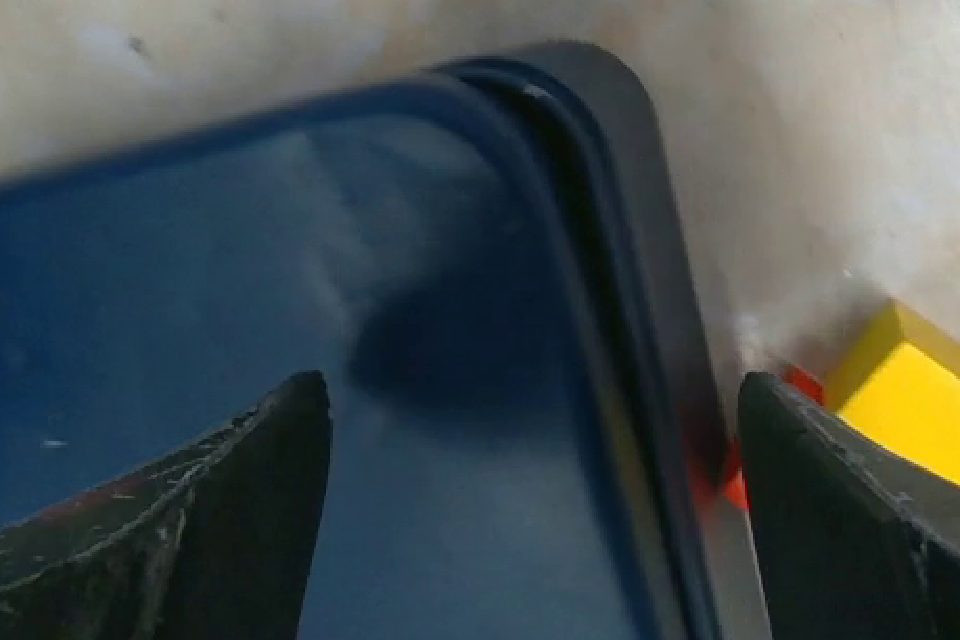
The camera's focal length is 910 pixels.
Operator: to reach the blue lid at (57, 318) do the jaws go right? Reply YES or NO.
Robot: NO
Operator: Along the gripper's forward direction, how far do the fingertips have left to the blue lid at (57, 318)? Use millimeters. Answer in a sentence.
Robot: The blue lid at (57, 318) lies ahead of the gripper tips, along the gripper axis, by 24 millimeters.
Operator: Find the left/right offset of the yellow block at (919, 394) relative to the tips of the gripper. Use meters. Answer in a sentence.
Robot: The side offset from the fingertips to the yellow block at (919, 394) works out to 0.075 meters to the right.
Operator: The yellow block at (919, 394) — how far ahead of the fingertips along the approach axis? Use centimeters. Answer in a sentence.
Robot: The yellow block at (919, 394) lies ahead of the gripper tips, along the gripper axis, by 1.4 centimeters.
